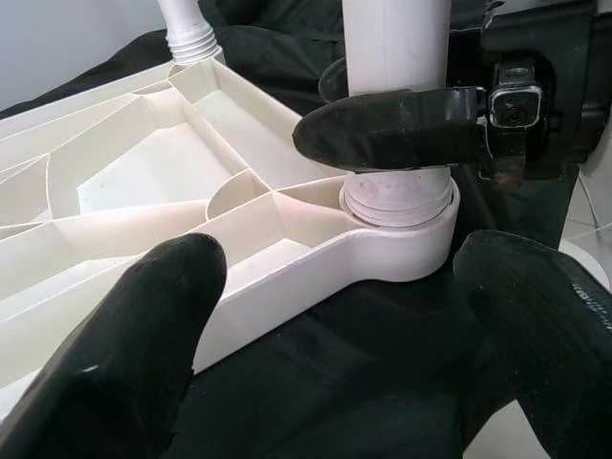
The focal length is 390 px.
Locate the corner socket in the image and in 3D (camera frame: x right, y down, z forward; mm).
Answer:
(397,230), at (27, 0, 123)

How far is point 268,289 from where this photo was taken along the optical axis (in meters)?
0.120

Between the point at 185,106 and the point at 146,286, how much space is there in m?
0.195

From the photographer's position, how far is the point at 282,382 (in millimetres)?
123

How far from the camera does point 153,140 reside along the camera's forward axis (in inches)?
9.58

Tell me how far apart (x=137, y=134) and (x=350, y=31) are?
0.605 feet

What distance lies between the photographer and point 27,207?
0.632 ft

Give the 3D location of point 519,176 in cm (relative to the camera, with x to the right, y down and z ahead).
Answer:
(6.0, -1.6, 11.1)

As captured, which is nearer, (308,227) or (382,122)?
(382,122)

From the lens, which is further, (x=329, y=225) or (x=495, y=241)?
(x=329, y=225)

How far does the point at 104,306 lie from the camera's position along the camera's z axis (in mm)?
65

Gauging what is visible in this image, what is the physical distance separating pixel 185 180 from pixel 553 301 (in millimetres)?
181

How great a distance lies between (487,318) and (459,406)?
45 mm

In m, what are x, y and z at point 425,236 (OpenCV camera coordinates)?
(0.036, 0.002, 0.124)

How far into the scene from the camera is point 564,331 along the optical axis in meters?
0.061

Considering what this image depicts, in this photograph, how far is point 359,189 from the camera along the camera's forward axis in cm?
12.5

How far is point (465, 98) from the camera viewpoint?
0.094 m
